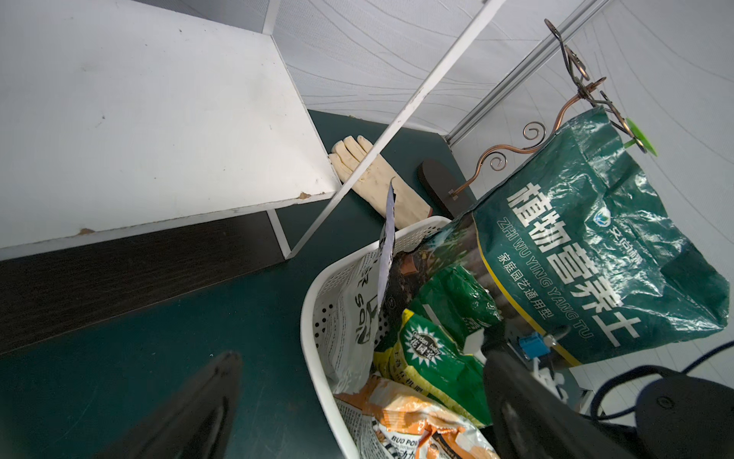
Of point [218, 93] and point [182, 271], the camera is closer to point [218, 93].
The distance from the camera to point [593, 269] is 9.5 in.
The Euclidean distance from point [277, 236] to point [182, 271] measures 4.6 in.
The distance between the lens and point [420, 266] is 13.3 in.
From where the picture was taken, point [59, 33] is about 6.7 in away.
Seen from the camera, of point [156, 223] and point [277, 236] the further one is point [277, 236].
